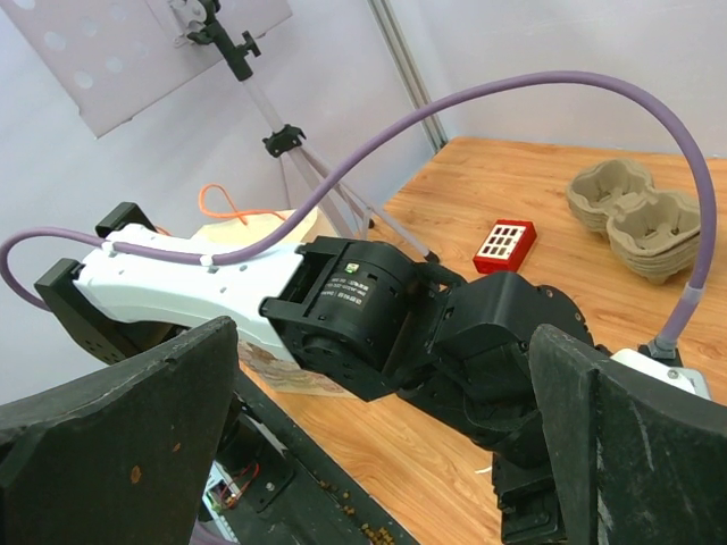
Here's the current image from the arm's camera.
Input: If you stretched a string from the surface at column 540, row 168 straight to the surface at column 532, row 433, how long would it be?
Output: approximately 0.724 m
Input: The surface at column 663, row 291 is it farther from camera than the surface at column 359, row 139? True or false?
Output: false
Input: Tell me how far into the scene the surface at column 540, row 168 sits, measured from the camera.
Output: approximately 0.900 m
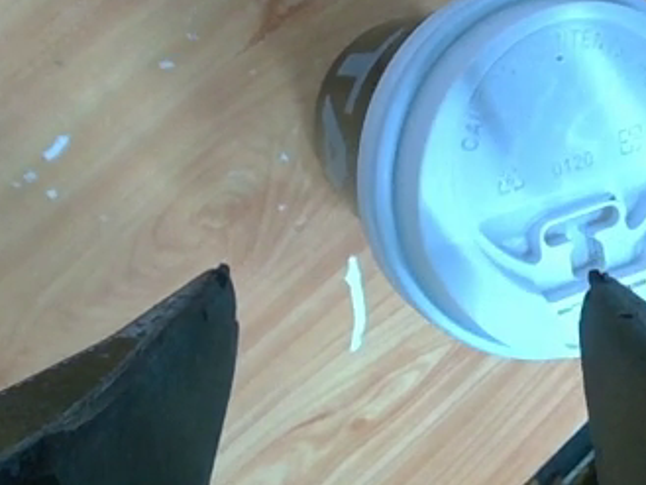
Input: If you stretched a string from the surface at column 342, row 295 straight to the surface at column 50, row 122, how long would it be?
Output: approximately 0.106 m
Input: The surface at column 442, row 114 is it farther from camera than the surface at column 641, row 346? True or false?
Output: true
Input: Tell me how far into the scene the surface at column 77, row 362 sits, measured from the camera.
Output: approximately 0.105 m
